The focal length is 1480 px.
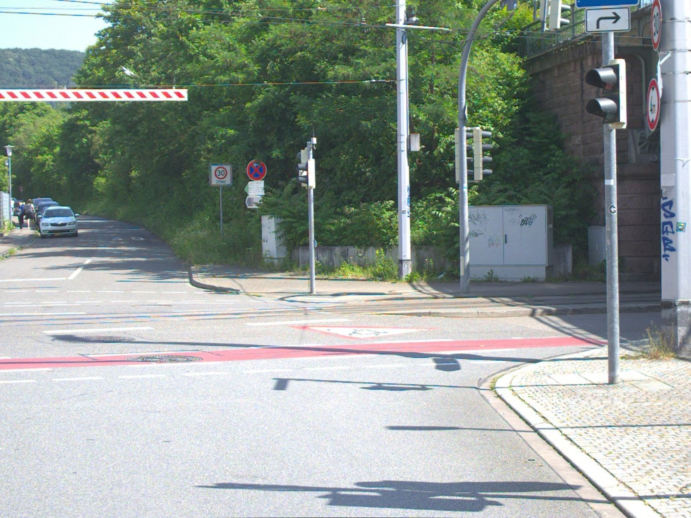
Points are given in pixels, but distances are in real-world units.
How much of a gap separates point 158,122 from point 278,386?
48018 millimetres

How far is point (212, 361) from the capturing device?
16557 mm

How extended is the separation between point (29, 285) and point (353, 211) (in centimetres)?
903

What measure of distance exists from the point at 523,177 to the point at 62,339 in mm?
20213

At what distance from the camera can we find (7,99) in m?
32.1

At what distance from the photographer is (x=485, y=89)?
3833cm

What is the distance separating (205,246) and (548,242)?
41.1ft

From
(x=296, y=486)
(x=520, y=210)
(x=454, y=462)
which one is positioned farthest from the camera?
(x=520, y=210)

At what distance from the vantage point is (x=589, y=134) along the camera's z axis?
37.2m

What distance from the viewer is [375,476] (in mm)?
9323

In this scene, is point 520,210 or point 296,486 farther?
point 520,210

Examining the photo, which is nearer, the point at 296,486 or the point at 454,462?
the point at 296,486

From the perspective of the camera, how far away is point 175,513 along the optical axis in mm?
7984

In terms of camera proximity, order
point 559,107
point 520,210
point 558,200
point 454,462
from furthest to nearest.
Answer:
point 559,107 > point 558,200 > point 520,210 > point 454,462

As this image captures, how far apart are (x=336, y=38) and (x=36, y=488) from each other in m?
29.5

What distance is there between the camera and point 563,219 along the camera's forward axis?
33947 millimetres

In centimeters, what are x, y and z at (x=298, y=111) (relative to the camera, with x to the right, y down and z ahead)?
(-130, -402, 4059)

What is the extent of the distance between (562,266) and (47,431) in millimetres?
24143

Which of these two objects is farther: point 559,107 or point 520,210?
point 559,107

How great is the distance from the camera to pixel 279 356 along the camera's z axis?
17.2m

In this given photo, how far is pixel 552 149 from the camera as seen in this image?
38.2m

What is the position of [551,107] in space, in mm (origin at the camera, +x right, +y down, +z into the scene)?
(5624, -4105, 40479)

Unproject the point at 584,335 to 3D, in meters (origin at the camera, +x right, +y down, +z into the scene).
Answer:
(3.34, 1.06, 20.73)
